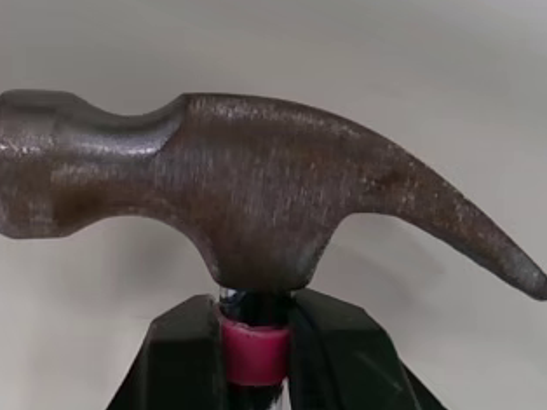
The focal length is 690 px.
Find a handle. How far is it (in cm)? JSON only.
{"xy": [256, 177], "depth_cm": 8.5}
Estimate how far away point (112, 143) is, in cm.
8.5
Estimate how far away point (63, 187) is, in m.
0.085
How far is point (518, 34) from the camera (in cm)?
10.0
